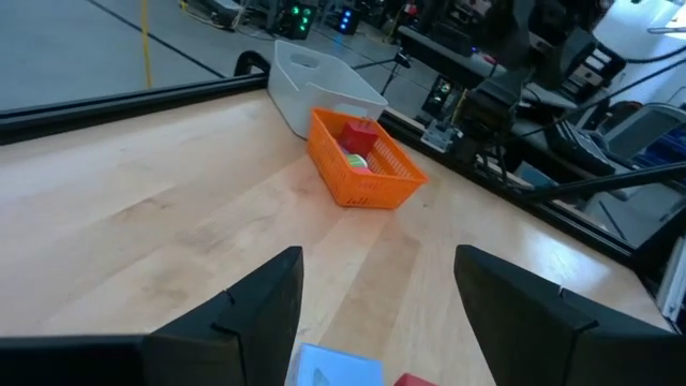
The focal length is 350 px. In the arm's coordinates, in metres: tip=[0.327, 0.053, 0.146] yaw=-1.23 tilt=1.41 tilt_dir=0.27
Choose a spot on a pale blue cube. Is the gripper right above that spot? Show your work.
Pale blue cube: pixel (338, 368)
Where the gripper would land: below the image
Offset right in the image ≈ 0.036 m
Offset up in the image ≈ 0.045 m
Image right, in the arm's axes = (cos(yaw), sin(yaw)) = (cos(-1.23), sin(-1.23)) = (0.334, -0.942)
Image up, in the arm's axes = (-sin(yaw), cos(yaw)) = (0.942, 0.334)
Move = offset right × image right + offset up × image up = 0.036 × (0.334, -0.942) + 0.045 × (0.942, 0.334) = (0.054, -0.019) m
New position = tip + move = (0.327, 0.053) + (0.054, -0.019) = (0.381, 0.034) m
Length of the move = √(0.054² + (-0.019)²) = 0.057 m
Lined up (within 0.02 m)? 0.057 ≥ 0.02, so no
